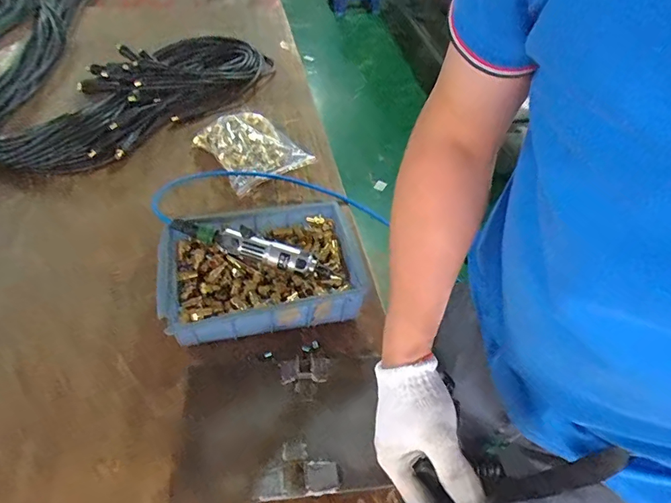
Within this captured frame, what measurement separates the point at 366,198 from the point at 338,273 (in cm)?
144.8

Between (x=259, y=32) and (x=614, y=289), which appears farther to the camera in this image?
(x=259, y=32)

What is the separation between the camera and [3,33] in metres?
1.13

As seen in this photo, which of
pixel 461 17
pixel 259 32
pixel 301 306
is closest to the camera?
pixel 461 17

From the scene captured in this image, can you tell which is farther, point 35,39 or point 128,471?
point 35,39

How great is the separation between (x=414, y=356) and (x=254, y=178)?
59.9 cm

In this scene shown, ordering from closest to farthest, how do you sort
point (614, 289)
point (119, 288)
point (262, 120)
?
point (614, 289) → point (119, 288) → point (262, 120)

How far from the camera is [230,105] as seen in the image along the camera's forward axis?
3.639 feet

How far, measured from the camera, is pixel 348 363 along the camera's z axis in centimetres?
62.9

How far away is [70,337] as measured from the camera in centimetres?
67.7

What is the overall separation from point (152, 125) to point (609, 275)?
3.298 feet

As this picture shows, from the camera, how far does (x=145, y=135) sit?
98.5 cm

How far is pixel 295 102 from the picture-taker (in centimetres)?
117.5

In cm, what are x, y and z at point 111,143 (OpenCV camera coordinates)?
(-48.2, -23.2, 92.3)

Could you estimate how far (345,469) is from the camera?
53.4 centimetres

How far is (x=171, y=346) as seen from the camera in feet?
2.06

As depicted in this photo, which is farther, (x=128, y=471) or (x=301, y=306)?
(x=301, y=306)

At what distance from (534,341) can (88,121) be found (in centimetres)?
94.4

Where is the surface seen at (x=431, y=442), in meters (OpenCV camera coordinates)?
(0.082, 0.163, 0.376)

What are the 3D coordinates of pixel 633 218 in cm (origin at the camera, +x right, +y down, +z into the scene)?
(16.1, -1.8, 24.0)

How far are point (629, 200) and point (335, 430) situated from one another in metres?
0.44

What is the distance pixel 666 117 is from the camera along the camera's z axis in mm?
212

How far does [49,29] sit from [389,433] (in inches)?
52.21
